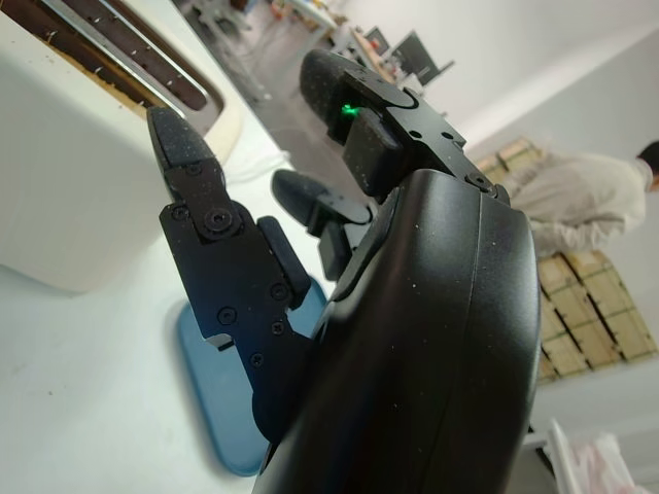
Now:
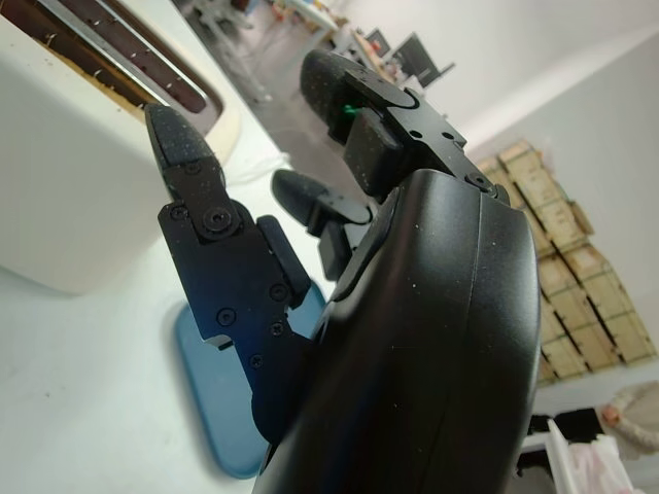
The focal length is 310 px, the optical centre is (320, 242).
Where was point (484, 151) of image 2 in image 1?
[483, 149]
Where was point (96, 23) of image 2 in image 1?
[96, 20]
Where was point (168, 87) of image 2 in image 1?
[169, 85]
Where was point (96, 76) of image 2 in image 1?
[97, 73]
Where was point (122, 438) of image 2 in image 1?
[124, 436]
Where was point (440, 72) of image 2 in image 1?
[439, 70]
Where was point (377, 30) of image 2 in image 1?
[376, 28]
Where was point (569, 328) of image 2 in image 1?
[570, 326]
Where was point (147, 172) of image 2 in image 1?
[148, 169]
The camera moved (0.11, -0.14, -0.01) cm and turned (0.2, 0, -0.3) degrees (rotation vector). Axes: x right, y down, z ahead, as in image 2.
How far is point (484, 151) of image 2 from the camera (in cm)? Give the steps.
Same point in image 1: (483, 149)
Lens distortion: small
Without the rotation = (483, 149) rotated by (-0.2, 0, 0.3) degrees = (483, 151)
Parallax in x = 483 - 484 = -1 px, too small to triangulate
Estimated depth ≈ 302.8 cm
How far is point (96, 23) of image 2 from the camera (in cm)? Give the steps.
Same point in image 1: (96, 20)
Lens distortion: small
Without the rotation = (96, 20) rotated by (-0.2, 0, 0.3) degrees = (98, 20)
Parallax in y = 20 - 23 = -3 px, too small to triangulate
Estimated depth ≈ 17.3 cm
